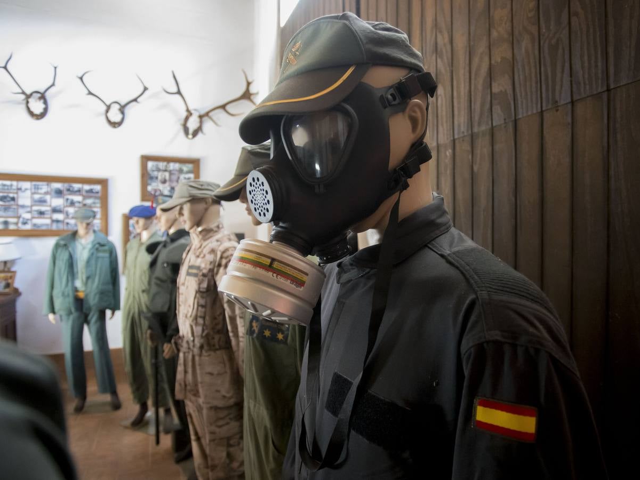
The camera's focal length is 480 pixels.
Q1. how wide the green trousers near [77, 350] is?
A1. 0.36 m

Q2. What's the depth of the green trousers near [77, 350] in this frame?
A2. 3.81 m

